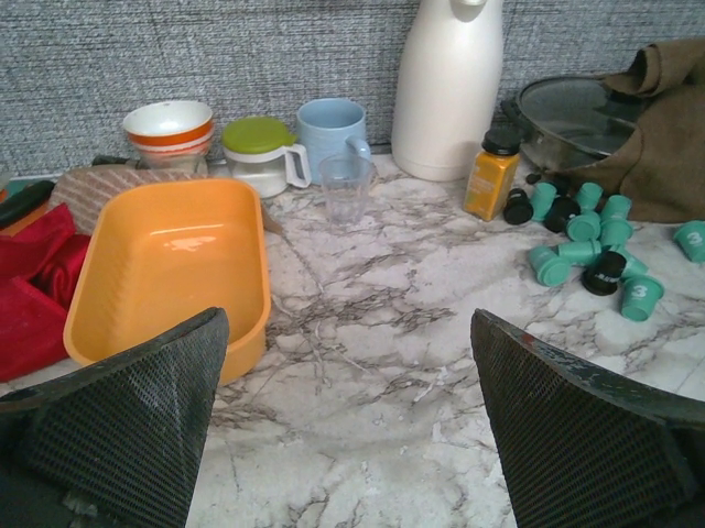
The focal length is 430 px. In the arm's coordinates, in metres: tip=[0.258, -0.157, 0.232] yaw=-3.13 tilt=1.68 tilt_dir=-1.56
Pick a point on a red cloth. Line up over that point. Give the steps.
Red cloth: pixel (42, 257)
Where the gripper would land: (334, 517)
Error right in the image ≈ -0.308 m
Error up in the image ≈ 0.229 m
Image right, in the arm's axes = (cos(yaw), sin(yaw)) = (cos(-3.13), sin(-3.13)) = (-1.000, -0.012)
Image up, in the arm's axes = (-sin(yaw), cos(yaw)) = (0.012, -1.000)
Move = error right × image right + error up × image up = -0.308 × (-1.000, -0.012) + 0.229 × (0.012, -1.000) = (0.311, -0.225) m
Target = tip + move = (0.258, -0.157) + (0.311, -0.225) = (0.569, -0.382) m
Length of the move = √(0.311² + (-0.225)²) = 0.384 m
Lined up already (within 0.02 m)? 0.384 ≥ 0.02, so no
